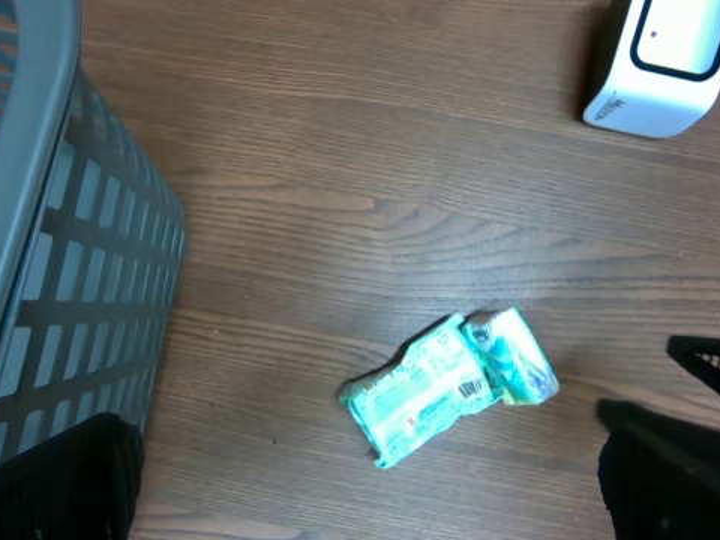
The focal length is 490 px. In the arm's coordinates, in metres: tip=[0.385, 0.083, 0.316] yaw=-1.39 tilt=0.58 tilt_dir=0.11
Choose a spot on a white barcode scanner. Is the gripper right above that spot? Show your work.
White barcode scanner: at (669, 38)
Going straight down, the gripper lands at: (346, 355)
Offset right in the picture ≈ 0.245 m
Offset up in the picture ≈ 0.250 m
Picture right, in the arm's axes = (cos(yaw), sin(yaw)) = (cos(-1.39), sin(-1.39)) = (0.180, -0.984)
Picture up, in the arm's axes = (-sin(yaw), cos(yaw)) = (0.984, 0.180)
Move = offset right × picture right + offset up × picture up = 0.245 × (0.180, -0.984) + 0.250 × (0.984, 0.180) = (0.290, -0.196) m
Target = tip + move = (0.385, 0.083) + (0.290, -0.196) = (0.675, -0.113) m
Distance to move = √(0.290² + (-0.196)²) = 0.350 m
Lined up (within 0.02 m)? 0.350 ≥ 0.02, so no
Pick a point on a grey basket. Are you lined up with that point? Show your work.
Grey basket: at (36, 215)
Going straight down, the gripper lands at: (346, 355)
Offset right in the picture ≈ -0.104 m
Offset up in the picture ≈ 0.057 m
Picture right, in the arm's axes = (cos(yaw), sin(yaw)) = (cos(-1.39), sin(-1.39)) = (0.180, -0.984)
Picture up, in the arm's axes = (-sin(yaw), cos(yaw)) = (0.984, 0.180)
Move = offset right × picture right + offset up × picture up = -0.104 × (0.180, -0.984) + 0.057 × (0.984, 0.180) = (0.037, 0.113) m
Target = tip + move = (0.385, 0.083) + (0.037, 0.113) = (0.422, 0.196) m
Distance to move = √(0.037² + 0.113²) = 0.119 m
Lined up (within 0.02 m)? 0.119 ≥ 0.02, so no
